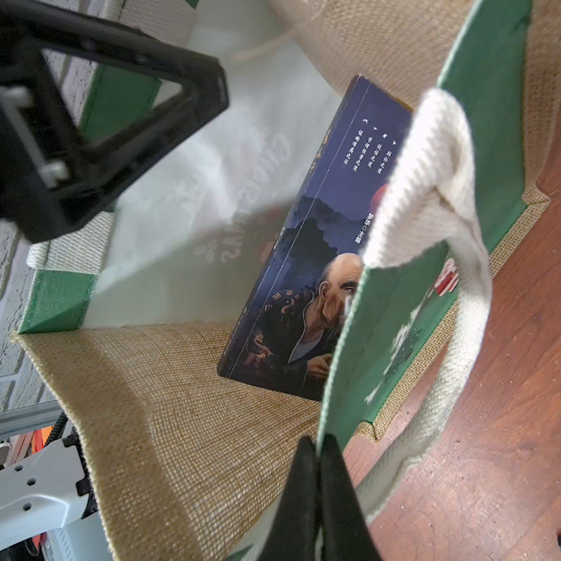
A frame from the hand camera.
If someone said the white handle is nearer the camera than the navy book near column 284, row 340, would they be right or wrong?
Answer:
right
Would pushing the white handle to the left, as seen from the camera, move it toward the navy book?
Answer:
yes
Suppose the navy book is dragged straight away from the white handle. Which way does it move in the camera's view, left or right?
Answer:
left
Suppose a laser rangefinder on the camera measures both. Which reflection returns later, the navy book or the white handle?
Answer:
the navy book
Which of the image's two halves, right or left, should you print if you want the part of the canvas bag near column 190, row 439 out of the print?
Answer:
right
